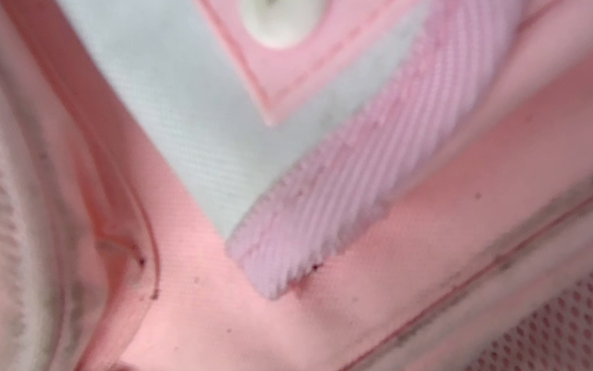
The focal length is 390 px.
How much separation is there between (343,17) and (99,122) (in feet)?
0.165

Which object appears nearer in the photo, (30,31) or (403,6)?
(403,6)

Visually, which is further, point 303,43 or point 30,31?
point 30,31

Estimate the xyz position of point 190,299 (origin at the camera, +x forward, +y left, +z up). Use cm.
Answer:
(9.3, 2.3, -2.4)

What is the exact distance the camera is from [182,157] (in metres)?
0.070

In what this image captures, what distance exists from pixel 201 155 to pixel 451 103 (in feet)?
0.130

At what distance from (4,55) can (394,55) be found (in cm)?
6.2

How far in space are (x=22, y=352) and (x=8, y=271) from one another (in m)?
0.019

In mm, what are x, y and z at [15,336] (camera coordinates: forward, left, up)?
(91, 55, -29)

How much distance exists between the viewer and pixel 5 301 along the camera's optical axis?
8.8 centimetres

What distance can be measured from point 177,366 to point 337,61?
0.256 ft

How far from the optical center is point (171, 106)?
69 mm

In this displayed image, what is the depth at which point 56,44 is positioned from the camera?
0.079 metres

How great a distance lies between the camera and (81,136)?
3.21 inches

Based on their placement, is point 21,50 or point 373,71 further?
point 21,50

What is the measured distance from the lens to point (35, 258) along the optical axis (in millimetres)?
81

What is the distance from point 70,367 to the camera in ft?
0.325

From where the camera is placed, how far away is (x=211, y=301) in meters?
0.090

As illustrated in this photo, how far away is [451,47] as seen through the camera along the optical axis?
0.048m

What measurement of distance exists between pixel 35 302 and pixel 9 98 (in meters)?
0.035

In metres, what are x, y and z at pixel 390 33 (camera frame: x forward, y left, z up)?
(0.051, -0.012, 0.018)
